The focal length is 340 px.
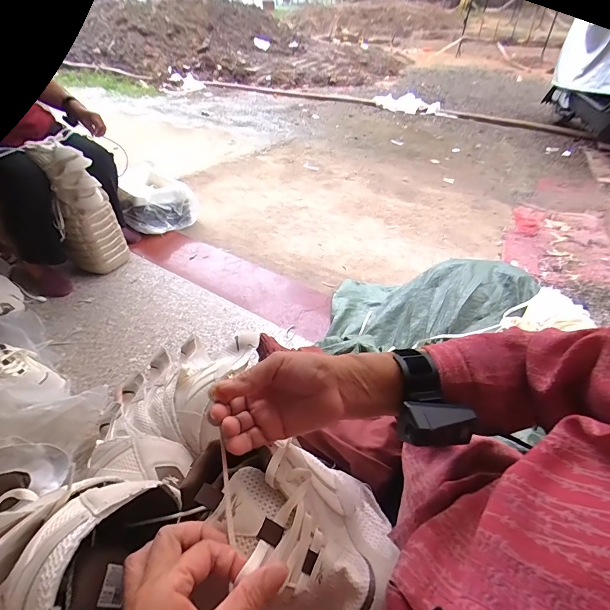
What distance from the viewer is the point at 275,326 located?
1136mm

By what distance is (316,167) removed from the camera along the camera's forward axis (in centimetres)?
252.9

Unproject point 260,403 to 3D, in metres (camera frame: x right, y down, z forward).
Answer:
(-0.042, 0.092, 0.316)

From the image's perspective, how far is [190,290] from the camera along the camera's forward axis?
1239 millimetres

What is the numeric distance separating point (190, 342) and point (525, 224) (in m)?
2.24

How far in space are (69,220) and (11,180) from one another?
0.18 m

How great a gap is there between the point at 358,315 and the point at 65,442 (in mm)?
883

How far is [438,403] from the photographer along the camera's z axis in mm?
301

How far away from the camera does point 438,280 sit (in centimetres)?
97.4

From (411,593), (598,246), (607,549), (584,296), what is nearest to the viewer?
(607,549)

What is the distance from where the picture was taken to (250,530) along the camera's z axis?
27.2cm

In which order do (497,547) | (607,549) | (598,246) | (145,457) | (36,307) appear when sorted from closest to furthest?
(607,549), (497,547), (145,457), (36,307), (598,246)

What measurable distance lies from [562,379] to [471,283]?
25.76 inches

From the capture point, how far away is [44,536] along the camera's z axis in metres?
0.24

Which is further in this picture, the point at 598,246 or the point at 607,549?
the point at 598,246

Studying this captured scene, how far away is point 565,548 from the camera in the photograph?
18.7 centimetres

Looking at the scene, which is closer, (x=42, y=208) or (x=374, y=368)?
(x=374, y=368)

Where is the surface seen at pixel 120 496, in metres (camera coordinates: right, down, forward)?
(-0.139, 0.145, 0.254)

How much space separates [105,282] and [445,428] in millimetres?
1341

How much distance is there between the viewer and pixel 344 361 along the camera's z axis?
12.40 inches

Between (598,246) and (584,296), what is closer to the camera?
(584,296)

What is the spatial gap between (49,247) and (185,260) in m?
0.46

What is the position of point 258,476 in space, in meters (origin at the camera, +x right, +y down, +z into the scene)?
(-0.042, 0.156, 0.306)
